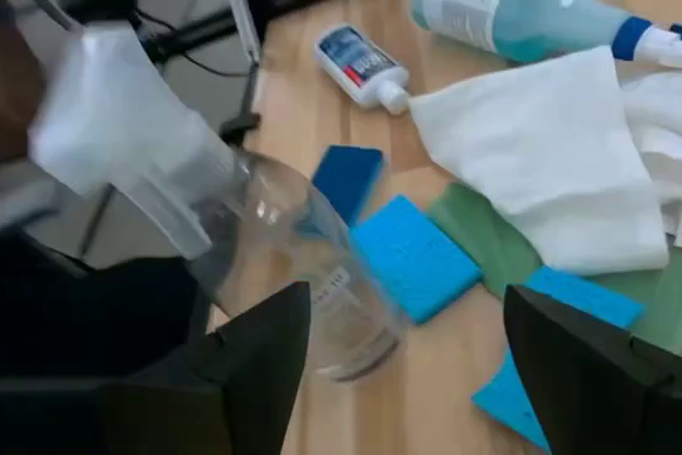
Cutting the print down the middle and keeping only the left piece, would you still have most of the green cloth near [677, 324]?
no
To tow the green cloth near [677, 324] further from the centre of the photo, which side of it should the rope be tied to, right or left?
right
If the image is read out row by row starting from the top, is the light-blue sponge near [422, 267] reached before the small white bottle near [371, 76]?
no
